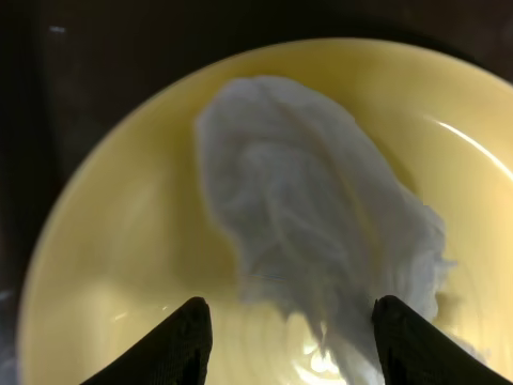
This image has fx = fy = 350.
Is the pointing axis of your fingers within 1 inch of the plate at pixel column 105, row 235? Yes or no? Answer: No.
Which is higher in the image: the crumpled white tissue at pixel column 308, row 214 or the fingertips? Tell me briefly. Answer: The crumpled white tissue at pixel column 308, row 214 is higher in the image.
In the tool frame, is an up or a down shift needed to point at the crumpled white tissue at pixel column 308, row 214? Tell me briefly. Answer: Go up.
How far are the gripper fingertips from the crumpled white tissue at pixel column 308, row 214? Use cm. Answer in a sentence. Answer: Measured from the fingertips, the crumpled white tissue at pixel column 308, row 214 is 2.9 centimetres away.
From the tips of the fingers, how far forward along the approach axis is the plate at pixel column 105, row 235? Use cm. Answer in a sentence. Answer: In the pointing direction, the distance still to close between the jaws and the plate at pixel column 105, row 235 is 1.5 centimetres.
